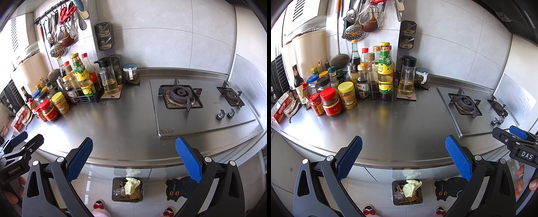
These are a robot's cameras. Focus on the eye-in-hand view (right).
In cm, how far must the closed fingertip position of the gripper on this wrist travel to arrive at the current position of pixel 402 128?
25.3

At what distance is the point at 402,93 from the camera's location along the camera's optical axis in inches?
21.24

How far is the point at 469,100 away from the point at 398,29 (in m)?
0.574

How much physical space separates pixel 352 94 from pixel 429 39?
1.820ft

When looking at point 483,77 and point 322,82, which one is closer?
point 322,82

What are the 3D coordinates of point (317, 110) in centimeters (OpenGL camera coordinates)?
(-39.0, -1.5, -33.3)

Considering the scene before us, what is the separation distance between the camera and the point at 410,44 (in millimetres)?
497

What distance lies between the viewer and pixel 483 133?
38.6 centimetres

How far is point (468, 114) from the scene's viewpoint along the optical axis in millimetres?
474

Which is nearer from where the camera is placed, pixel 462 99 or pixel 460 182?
pixel 462 99

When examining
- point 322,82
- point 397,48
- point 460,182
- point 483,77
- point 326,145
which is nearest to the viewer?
point 326,145

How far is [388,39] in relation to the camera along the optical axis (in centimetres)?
43.7

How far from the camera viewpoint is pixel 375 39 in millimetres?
430

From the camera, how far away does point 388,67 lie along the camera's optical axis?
0.390 m

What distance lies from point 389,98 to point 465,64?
25.40 inches

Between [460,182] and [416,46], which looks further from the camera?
[460,182]

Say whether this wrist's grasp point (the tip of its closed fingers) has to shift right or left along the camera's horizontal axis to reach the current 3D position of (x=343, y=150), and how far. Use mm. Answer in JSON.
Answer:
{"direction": "left", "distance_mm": 55}

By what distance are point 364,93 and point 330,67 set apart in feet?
0.730

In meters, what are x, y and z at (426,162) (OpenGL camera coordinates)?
(0.070, -0.172, -0.286)

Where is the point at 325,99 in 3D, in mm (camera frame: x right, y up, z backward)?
(-298, 28, -301)

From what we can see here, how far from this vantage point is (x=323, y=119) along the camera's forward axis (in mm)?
344

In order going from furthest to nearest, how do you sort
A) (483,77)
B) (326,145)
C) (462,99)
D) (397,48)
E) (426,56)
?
(483,77) > (426,56) > (462,99) > (397,48) > (326,145)

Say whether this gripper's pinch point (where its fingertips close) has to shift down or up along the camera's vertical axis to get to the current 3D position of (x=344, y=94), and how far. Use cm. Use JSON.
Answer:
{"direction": "up", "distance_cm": 8.6}

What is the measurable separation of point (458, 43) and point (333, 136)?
87.6 cm

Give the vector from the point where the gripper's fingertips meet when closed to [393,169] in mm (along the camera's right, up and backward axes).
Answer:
(-34, -155, -145)

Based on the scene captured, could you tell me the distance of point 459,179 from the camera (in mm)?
852

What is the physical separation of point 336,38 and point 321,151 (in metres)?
0.559
